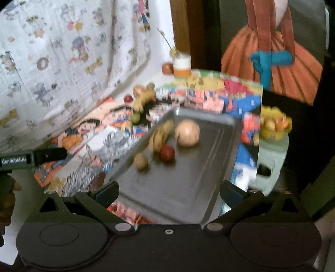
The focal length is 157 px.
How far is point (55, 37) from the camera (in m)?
0.258
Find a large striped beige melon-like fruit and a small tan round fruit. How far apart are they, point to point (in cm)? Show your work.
Large striped beige melon-like fruit: at (186, 133), depth ≈ 30.8 cm
Small tan round fruit: at (140, 161), depth ≈ 28.8 cm
Difference in the image plane ≈ 10.3 cm
Depth difference = 30.8 - 28.8 = 2.0 cm
Total distance = √(difference in the image plane² + depth difference²) = √(10.3² + 2.0²) = 10.5 cm
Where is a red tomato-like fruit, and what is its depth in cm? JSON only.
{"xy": [168, 153], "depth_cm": 29.6}
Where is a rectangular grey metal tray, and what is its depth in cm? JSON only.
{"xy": [188, 188], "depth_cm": 25.7}
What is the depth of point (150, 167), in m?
0.300
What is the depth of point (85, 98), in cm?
42.7
